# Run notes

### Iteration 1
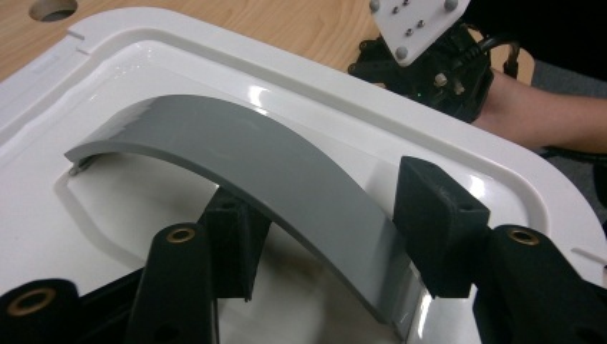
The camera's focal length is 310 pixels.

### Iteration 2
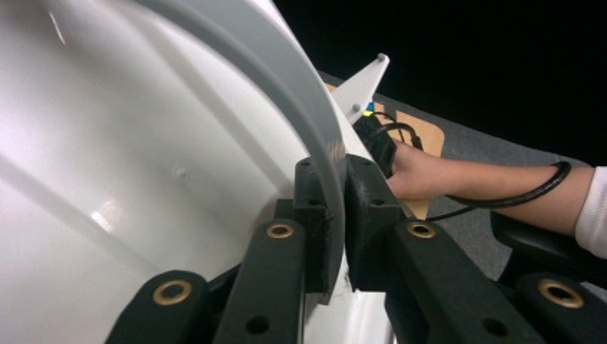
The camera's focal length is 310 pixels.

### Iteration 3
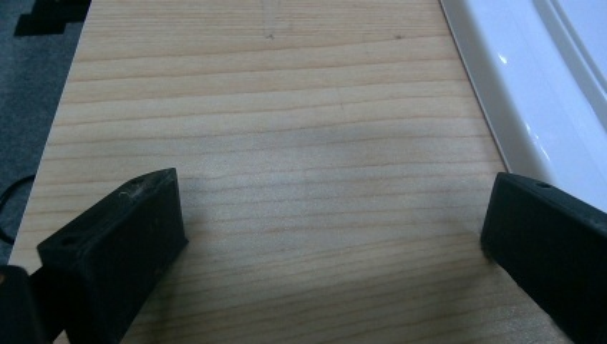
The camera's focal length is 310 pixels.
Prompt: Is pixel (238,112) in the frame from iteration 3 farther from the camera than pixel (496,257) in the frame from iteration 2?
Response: nope

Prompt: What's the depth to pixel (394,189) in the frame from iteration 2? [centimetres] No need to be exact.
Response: 37

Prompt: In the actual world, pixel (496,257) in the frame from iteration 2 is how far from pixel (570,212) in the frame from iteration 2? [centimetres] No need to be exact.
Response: 97

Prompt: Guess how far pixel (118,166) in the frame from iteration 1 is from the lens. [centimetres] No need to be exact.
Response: 12

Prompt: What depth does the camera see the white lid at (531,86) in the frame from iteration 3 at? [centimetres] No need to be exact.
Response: 12

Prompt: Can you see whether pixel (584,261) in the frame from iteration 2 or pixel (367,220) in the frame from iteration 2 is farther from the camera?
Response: pixel (584,261) in the frame from iteration 2

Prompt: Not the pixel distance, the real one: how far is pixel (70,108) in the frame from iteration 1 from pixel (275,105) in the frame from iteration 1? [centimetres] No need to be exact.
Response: 9

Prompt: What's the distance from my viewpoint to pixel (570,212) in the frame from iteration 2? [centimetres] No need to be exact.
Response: 37

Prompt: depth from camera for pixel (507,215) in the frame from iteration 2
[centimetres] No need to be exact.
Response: 41

